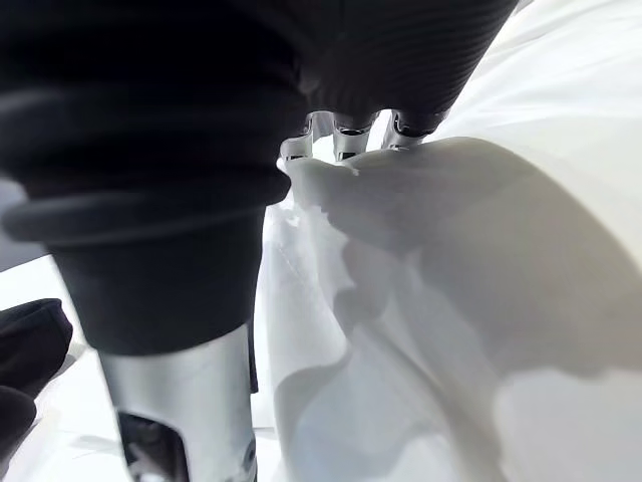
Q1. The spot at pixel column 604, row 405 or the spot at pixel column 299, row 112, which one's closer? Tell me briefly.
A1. The spot at pixel column 299, row 112 is closer.

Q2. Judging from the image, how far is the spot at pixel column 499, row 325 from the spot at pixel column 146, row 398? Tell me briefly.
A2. That's roughly 0.131m.

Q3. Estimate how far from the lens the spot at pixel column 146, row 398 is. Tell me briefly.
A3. The depth is 0.068m.

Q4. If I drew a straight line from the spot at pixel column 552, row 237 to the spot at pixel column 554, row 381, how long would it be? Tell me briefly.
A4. 0.060m

